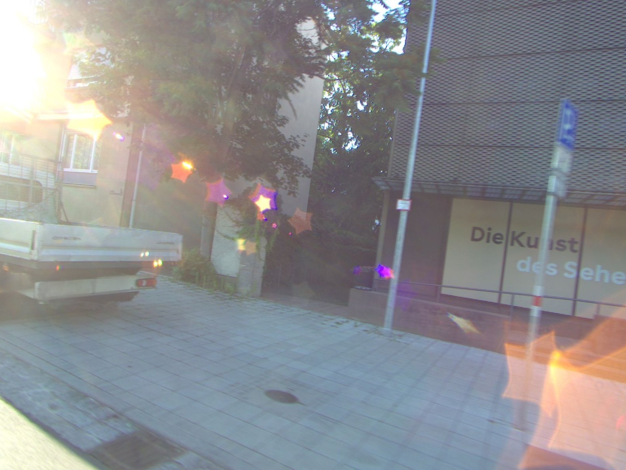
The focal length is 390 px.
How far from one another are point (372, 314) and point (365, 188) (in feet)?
68.4

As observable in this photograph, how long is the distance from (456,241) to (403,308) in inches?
139

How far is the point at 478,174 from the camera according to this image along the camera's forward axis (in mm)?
9624

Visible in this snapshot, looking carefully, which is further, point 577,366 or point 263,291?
point 263,291

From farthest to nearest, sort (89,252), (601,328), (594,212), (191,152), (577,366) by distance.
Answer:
(594,212), (191,152), (601,328), (577,366), (89,252)

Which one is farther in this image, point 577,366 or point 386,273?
point 386,273

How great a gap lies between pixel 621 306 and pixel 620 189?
7.99 feet

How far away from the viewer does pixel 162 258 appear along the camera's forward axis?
5649mm

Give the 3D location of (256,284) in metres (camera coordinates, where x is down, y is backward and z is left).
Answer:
(1.23, -9.84, 1.44)

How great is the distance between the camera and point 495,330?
7.07 m

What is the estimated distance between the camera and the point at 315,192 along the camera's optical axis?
4185 centimetres

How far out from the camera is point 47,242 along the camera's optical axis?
423 cm

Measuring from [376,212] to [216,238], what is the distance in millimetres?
16589

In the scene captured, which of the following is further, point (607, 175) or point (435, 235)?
point (435, 235)

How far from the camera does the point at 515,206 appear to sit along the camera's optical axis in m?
9.99

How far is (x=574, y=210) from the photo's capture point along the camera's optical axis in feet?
31.0

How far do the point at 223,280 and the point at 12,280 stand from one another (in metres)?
5.48

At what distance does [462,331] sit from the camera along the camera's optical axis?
24.1ft

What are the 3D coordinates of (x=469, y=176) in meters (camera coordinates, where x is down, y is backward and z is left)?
(-1.40, -9.71, -3.89)

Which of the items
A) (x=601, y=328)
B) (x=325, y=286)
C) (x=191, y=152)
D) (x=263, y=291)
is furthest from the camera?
(x=325, y=286)

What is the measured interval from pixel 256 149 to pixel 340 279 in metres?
7.32

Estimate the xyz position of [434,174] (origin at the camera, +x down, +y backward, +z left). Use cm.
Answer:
(-149, -1010, -314)

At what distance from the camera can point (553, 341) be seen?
7960 millimetres
